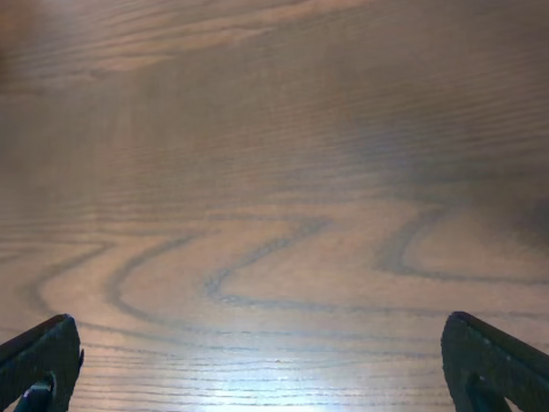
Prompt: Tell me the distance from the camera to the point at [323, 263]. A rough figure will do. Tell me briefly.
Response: I'd estimate 28 centimeters.

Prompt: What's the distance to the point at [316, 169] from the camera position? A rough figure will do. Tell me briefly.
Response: 29 centimeters, roughly.

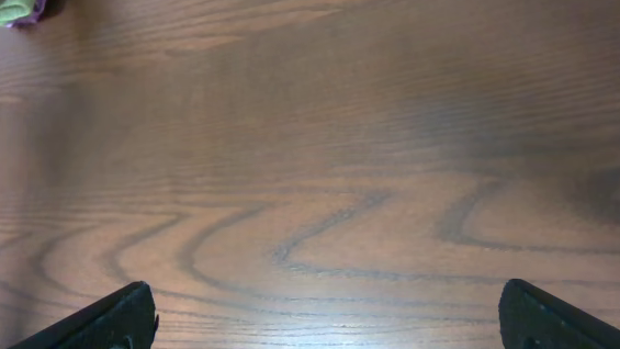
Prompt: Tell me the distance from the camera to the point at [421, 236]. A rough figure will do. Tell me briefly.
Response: I'd estimate 26 centimeters.

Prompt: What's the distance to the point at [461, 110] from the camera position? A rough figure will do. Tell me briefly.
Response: 27 centimeters, roughly.

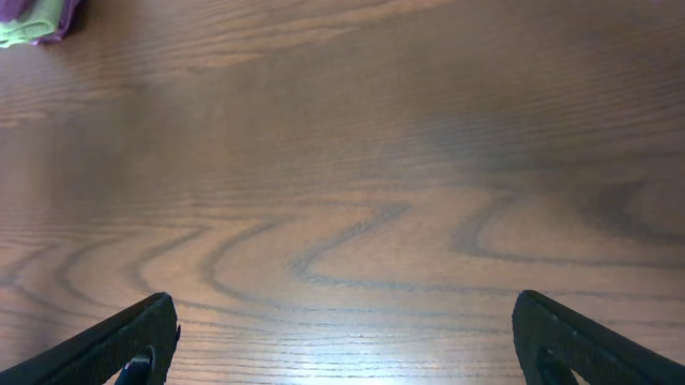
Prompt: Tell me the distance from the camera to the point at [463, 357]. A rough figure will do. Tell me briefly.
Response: I'd estimate 24 centimeters.

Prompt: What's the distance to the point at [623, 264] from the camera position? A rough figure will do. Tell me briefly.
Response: 22 centimeters, roughly.

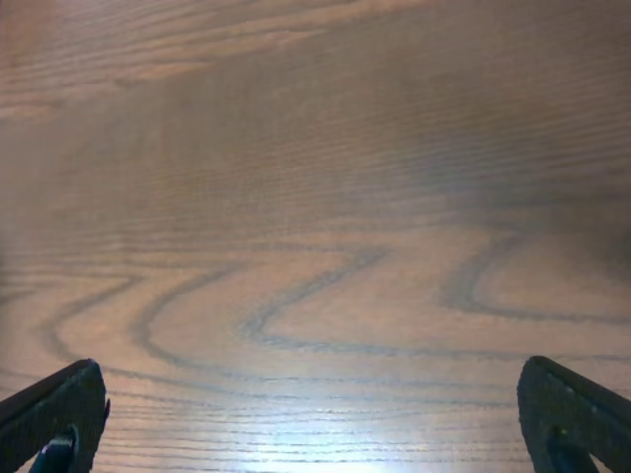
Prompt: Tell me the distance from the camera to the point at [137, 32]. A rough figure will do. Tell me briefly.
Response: I'd estimate 40 centimeters.

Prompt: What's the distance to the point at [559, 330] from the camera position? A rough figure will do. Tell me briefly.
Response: 24 centimeters, roughly.

